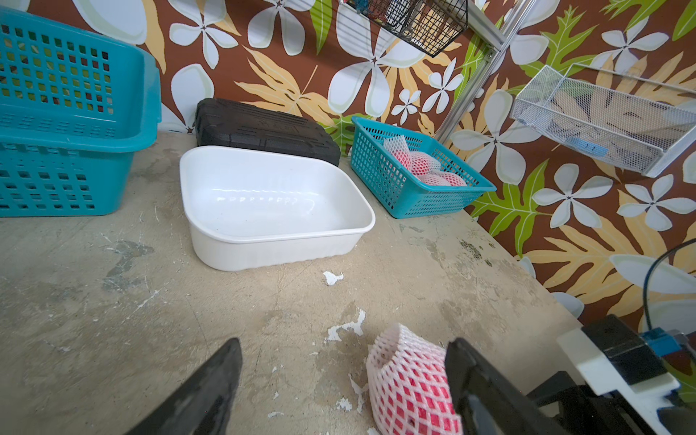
From the camera's perspective, does the white rectangular plastic tub at 274,209 sit right or left of the hand?
=> Left
As pictured, are the gripper fingers to the right or the left of the black case at 235,124?
=> Right
Down or up in the picture: which way must the black case at 235,124 go to end up at the white rectangular plastic tub at 274,209?
=> Down
Does moving the gripper forward 67 cm result in the fingertips stopping short of the black case at 235,124? True or false?
=> False
